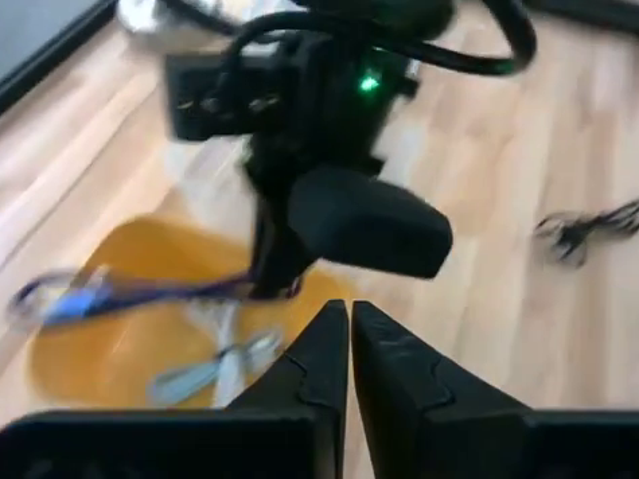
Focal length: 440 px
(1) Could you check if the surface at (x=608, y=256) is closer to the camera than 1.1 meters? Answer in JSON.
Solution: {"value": true}
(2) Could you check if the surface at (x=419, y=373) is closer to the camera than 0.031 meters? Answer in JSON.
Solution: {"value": false}
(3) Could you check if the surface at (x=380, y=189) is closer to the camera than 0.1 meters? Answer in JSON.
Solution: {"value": false}
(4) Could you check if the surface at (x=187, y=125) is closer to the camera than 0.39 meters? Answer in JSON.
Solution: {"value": true}
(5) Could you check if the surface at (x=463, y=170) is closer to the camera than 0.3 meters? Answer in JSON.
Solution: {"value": false}
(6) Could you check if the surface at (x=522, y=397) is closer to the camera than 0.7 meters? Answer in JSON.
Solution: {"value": true}
